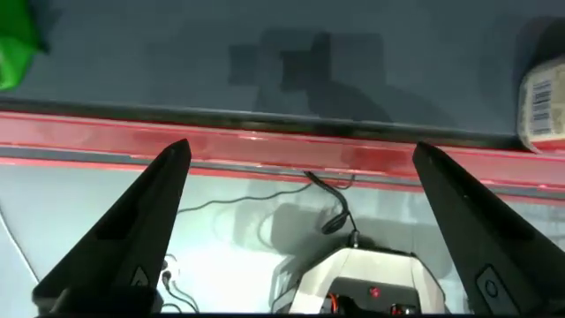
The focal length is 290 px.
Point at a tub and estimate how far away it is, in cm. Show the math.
Pixel: (539, 104)
Edge pixels: (541, 64), (541, 152)
Size in pixels = 152 - 64 = 88 px
Actual size ≈ 4.9 cm
Distance = focal length · actual size / size in pixels = 290 · 4.9 / 88 = 16.1 cm
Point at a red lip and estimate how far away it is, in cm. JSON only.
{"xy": [291, 145], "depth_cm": 17.8}
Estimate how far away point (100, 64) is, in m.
0.171
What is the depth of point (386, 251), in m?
0.935
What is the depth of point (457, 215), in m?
0.092
